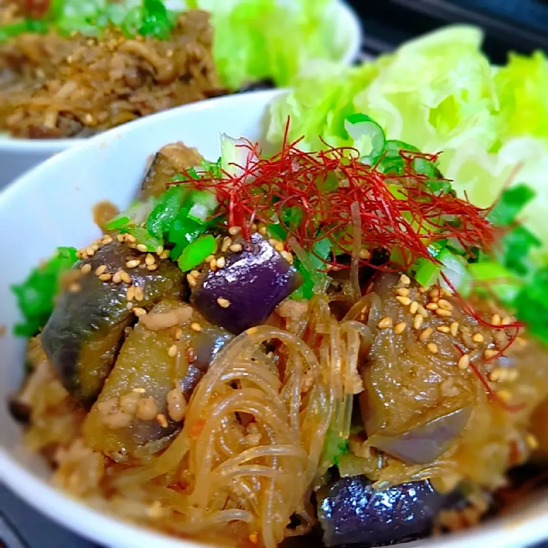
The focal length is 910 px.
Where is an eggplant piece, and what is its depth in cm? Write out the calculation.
Position in the image: (100, 319)
Edges: (61, 379), (137, 252)
Size in the image = √((137 - 61)² + (379 - 252)²) = 148 px
Physical size ≈ 3.2 cm
Distance from the camera = focal length · physical size / size in the image = 910 · 3.2 / 148 = 19.7 cm
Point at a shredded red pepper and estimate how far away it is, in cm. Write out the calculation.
Position in the image: (331, 209)
Edges: (192, 181), (491, 229)
Size in the image = √((491 - 192)² + (229 - 181)²) = 303 px
Physical size ≈ 7.0 cm
Distance from the camera = focal length · physical size / size in the image = 910 · 7.0 / 303 = 21.0 cm
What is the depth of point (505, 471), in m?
0.17
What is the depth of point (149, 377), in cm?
19.0
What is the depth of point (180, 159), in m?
0.23
